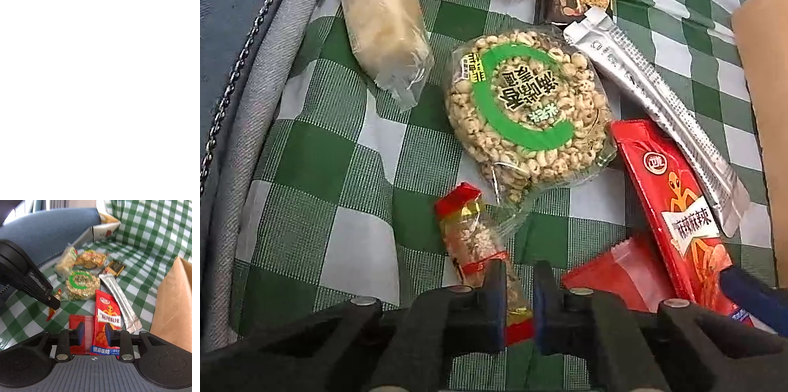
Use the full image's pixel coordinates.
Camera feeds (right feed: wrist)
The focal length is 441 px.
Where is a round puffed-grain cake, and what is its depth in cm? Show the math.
Position in the image: (527, 107)
Edges: (493, 33), (563, 186)
Size in the image = sqrt((563 - 493)^2 + (186 - 33)^2) = 168 px
Physical size: about 8.3 cm
Distance = focal length * physical size / size in the image = 441 * 8.3 / 168 = 21.8 cm
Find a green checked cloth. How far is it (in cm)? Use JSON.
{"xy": [326, 135], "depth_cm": 16.2}
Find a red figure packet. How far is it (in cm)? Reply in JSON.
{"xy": [673, 206], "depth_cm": 21.2}
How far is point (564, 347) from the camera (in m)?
0.096
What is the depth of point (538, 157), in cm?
19.6
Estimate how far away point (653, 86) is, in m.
0.247
